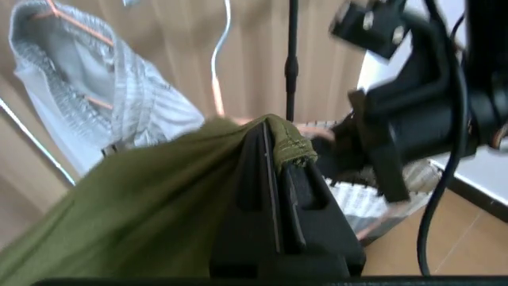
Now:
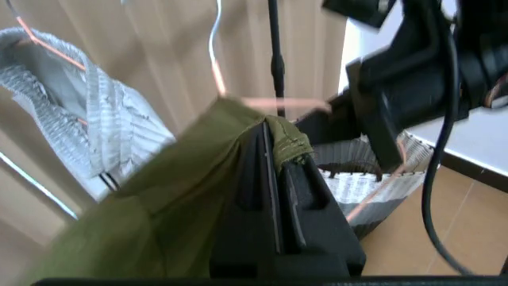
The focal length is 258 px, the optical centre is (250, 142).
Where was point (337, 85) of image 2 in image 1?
hidden
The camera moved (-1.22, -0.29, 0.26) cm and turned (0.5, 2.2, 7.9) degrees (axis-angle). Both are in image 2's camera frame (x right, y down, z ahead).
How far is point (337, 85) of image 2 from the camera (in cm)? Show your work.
Same point in image 1: hidden, so can't triangulate
Estimated depth ≈ 135.4 cm
